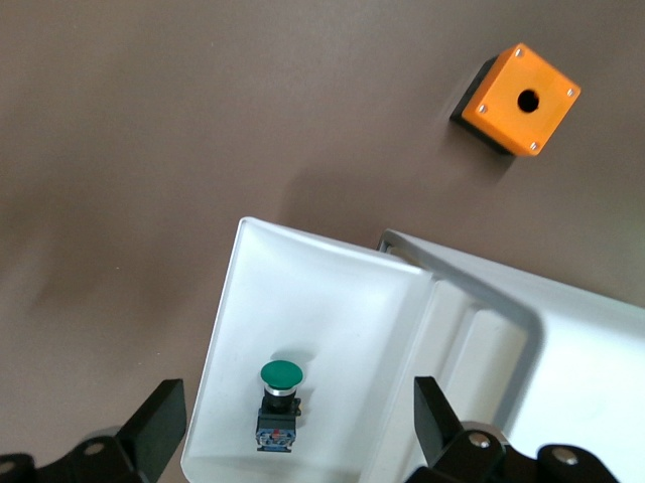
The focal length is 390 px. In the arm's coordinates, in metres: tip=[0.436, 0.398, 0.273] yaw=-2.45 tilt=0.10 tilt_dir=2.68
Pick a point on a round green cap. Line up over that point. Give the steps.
Round green cap: at (280, 374)
Where the gripper would land: (301, 265)
Offset right in the picture ≈ -0.022 m
Offset up in the picture ≈ -0.095 m
Picture right, in the arm's axes = (cos(yaw), sin(yaw)) = (cos(-2.45), sin(-2.45)) = (-0.770, -0.638)
Picture up, in the arm's axes = (-sin(yaw), cos(yaw)) = (0.638, -0.770)
Move = offset right × picture right + offset up × picture up = -0.022 × (-0.770, -0.638) + (-0.095) × (0.638, -0.770) = (-0.044, 0.087) m
Target = tip + move = (0.436, 0.398) + (-0.044, 0.087) = (0.392, 0.485) m
Length of the move = √((-0.044)² + 0.087²) = 0.097 m
Lined up to begin with (within 0.02 m)? 0.097 ≥ 0.02, so no
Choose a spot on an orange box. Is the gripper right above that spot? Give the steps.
Orange box: at (518, 98)
Where the gripper would land: (301, 265)
Offset right in the picture ≈ 0.206 m
Offset up in the picture ≈ 0.146 m
Picture right, in the arm's axes = (cos(yaw), sin(yaw)) = (cos(-2.45), sin(-2.45)) = (-0.770, -0.638)
Picture up, in the arm's axes = (-sin(yaw), cos(yaw)) = (0.638, -0.770)
Move = offset right × picture right + offset up × picture up = 0.206 × (-0.770, -0.638) + 0.146 × (0.638, -0.770) = (-0.065, -0.244) m
Target = tip + move = (0.436, 0.398) + (-0.065, -0.244) = (0.371, 0.154) m
Length of the move = √((-0.065)² + (-0.244)²) = 0.253 m
Lined up (within 0.02 m)? 0.253 ≥ 0.02, so no
